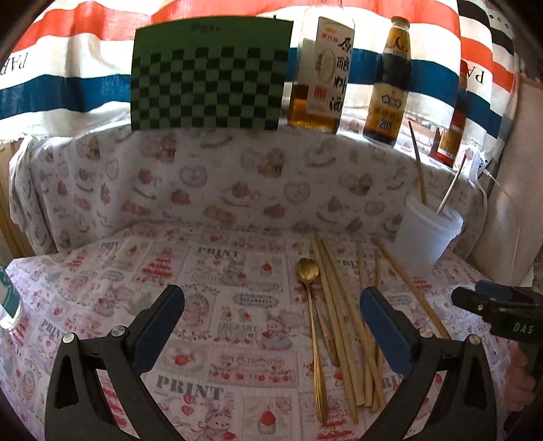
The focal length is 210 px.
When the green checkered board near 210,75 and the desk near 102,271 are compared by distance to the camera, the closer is the green checkered board.
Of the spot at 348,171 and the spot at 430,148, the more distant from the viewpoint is the spot at 430,148.
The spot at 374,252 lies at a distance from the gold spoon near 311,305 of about 154 mm.
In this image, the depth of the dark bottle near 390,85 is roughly 220 mm.
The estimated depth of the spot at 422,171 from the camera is 256 mm.
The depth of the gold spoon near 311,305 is 197 mm.
